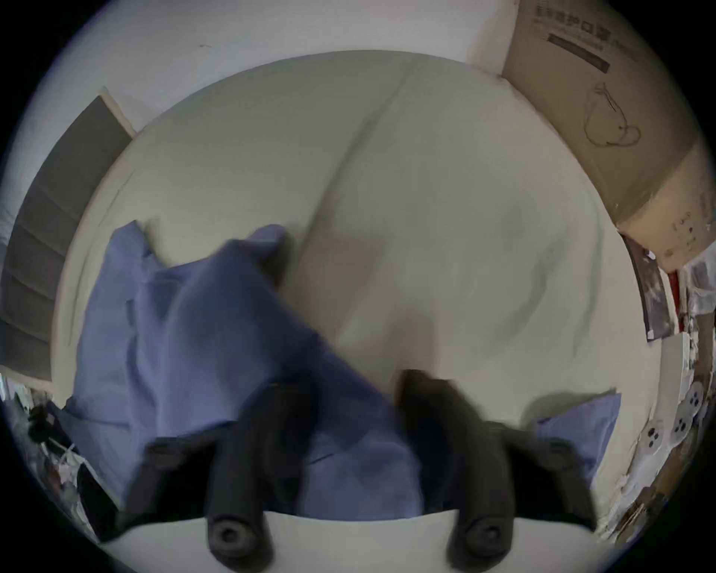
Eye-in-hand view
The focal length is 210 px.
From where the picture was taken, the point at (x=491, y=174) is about 14.8 centimeters away.
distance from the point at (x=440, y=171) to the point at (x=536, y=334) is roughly 14.3 centimeters
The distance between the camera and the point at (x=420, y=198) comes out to 14.0 centimeters.
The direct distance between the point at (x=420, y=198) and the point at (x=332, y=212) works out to 6.4 centimeters.
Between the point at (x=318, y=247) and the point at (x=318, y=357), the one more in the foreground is the point at (x=318, y=357).
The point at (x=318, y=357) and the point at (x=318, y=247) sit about 6.7 centimeters from each other.
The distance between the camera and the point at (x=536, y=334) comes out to 10.6 centimeters.
